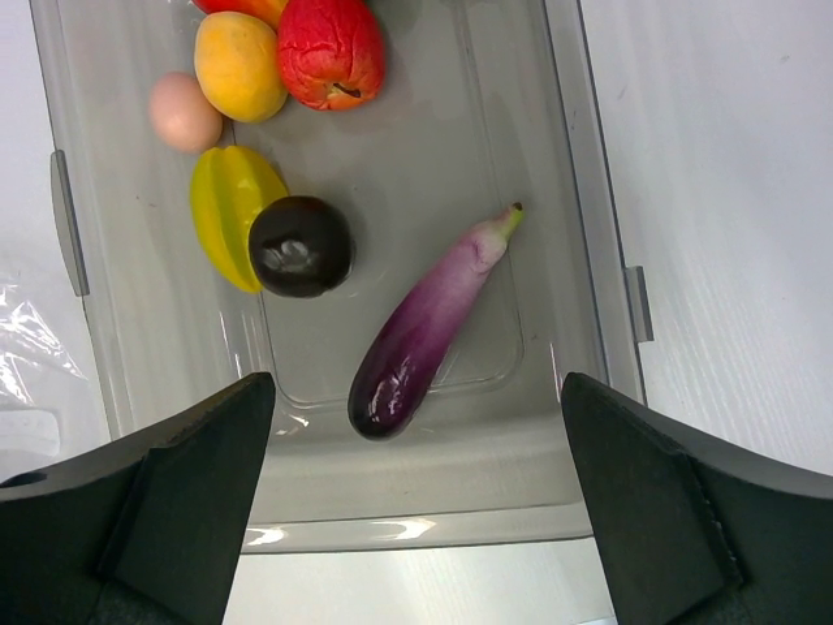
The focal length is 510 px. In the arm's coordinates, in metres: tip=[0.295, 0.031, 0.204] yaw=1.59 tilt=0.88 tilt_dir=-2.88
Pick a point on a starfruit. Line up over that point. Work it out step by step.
Starfruit: at (236, 182)
Going straight down, the gripper lands at: (502, 341)
Error right in the picture ≈ -0.161 m
Error up in the picture ≈ 0.104 m
Picture right, in the arm's axes = (cos(yaw), sin(yaw)) = (cos(1.59), sin(1.59)) = (-0.019, 1.000)
Picture up, in the arm's axes = (-sin(yaw), cos(yaw)) = (-1.000, -0.019)
Move = error right × picture right + error up × picture up = -0.161 × (-0.019, 1.000) + 0.104 × (-1.000, -0.019) = (-0.101, -0.163) m
Target = tip + move = (0.295, 0.031) + (-0.101, -0.163) = (0.194, -0.132) m
Distance to move = √((-0.101)² + (-0.163)²) = 0.192 m
Already lined up (within 0.02 m)? 0.192 ≥ 0.02, so no
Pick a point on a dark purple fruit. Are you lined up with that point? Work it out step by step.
Dark purple fruit: at (300, 235)
Going straight down, the gripper lands at: (502, 341)
Error right in the picture ≈ -0.109 m
Error up in the picture ≈ 0.066 m
Picture right, in the arm's axes = (cos(yaw), sin(yaw)) = (cos(1.59), sin(1.59)) = (-0.019, 1.000)
Picture up, in the arm's axes = (-sin(yaw), cos(yaw)) = (-1.000, -0.019)
Move = error right × picture right + error up × picture up = -0.109 × (-0.019, 1.000) + 0.066 × (-1.000, -0.019) = (-0.064, -0.110) m
Target = tip + move = (0.295, 0.031) + (-0.064, -0.110) = (0.231, -0.079) m
Distance to move = √((-0.064)² + (-0.110)²) = 0.127 m
Lined up (within 0.02 m)? 0.127 ≥ 0.02, so no
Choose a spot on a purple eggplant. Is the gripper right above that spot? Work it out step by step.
Purple eggplant: at (397, 370)
Going straight down, the gripper lands at: (502, 341)
Error right in the picture ≈ -0.056 m
Error up in the picture ≈ -0.014 m
Picture right, in the arm's axes = (cos(yaw), sin(yaw)) = (cos(1.59), sin(1.59)) = (-0.019, 1.000)
Picture up, in the arm's axes = (-sin(yaw), cos(yaw)) = (-1.000, -0.019)
Move = error right × picture right + error up × picture up = -0.056 × (-0.019, 1.000) + (-0.014) × (-1.000, -0.019) = (0.015, -0.056) m
Target = tip + move = (0.295, 0.031) + (0.015, -0.056) = (0.310, -0.025) m
Distance to move = √(0.015² + (-0.056)²) = 0.058 m
Lined up (within 0.02 m)? 0.058 ≥ 0.02, so no
